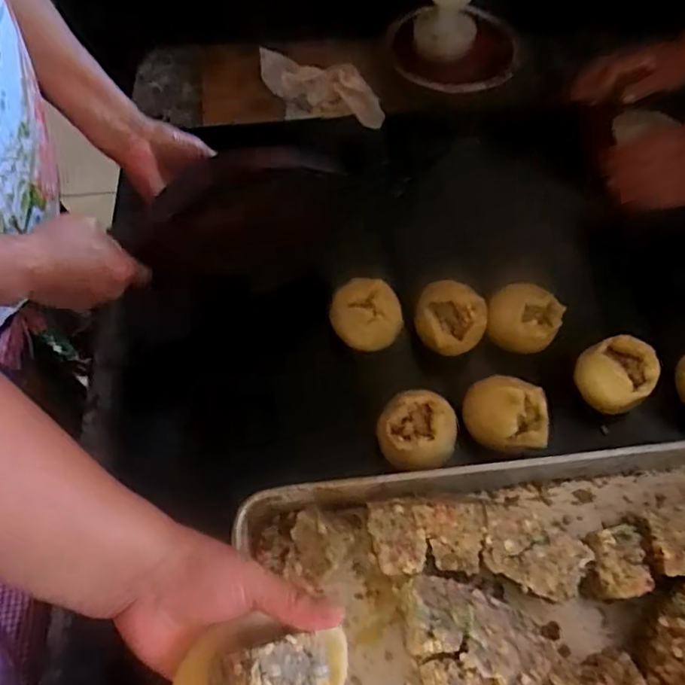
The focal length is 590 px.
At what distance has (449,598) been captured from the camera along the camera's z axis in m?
0.467

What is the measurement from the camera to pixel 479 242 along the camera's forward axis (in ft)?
2.839

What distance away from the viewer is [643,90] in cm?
73.7

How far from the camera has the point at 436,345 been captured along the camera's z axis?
1.976 feet

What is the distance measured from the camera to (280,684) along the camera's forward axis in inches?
13.59

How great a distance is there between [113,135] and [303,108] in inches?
11.08

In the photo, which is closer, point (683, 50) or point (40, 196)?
point (40, 196)

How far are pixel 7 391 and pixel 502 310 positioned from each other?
44.9 centimetres

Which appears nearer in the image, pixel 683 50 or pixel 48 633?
pixel 48 633

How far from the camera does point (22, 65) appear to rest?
1.613 ft

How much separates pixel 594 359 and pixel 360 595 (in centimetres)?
31.8

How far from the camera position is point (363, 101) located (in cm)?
79.1

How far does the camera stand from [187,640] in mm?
370

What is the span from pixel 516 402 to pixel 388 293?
0.167 meters

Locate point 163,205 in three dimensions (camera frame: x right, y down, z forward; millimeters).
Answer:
(-164, -126, 543)

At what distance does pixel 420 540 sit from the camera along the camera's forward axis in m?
0.491

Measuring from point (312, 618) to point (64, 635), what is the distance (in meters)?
0.293

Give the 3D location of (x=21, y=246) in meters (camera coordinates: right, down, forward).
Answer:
(-0.254, -0.076, 0.468)

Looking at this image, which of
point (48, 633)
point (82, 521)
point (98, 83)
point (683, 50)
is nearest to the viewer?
point (82, 521)

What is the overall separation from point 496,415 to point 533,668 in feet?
0.676

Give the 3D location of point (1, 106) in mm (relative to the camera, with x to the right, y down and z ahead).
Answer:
(-264, -182, 458)

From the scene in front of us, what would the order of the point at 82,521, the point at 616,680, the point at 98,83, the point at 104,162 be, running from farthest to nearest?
the point at 104,162, the point at 98,83, the point at 616,680, the point at 82,521

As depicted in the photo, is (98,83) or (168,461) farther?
(168,461)
